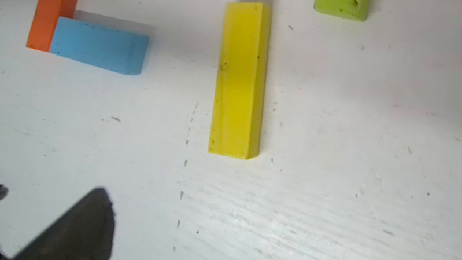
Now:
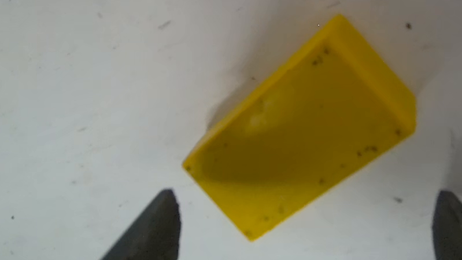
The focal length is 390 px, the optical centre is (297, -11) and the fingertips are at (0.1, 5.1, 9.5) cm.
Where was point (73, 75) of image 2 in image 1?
[314, 204]
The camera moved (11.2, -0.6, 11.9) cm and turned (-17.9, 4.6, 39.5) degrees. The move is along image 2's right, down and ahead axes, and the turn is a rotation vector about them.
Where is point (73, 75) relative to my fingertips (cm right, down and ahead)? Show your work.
Same point in image 1: (314, 204)
Lens distortion: small
Corrected for the turn = (314, 204) rotated by (17.9, -4.6, -39.5) degrees = (365, 30)
Shift in x = 365 - 73 = 292 px
Pixels from centre = 365 - 297 = 68 px
Depth = (focal length · move right - pixels from centre · move ahead) / shift = (390 · 11.2 - 68 · 11.9) / 292 = (4368 - 809.2) / 292 = 3558.8 / 292 = 12.2 cm
Right of the camera ≈ -7.1 cm
Down from the camera ≈ 2.5 cm
Offset = (right, down, depth) - fingertips = (-7.1, 2.5, 12.2) - (0.1, 5.1, 9.5) = (-7.2, -2.6, 2.7) cm
Would closing now pinch that exact spot? no
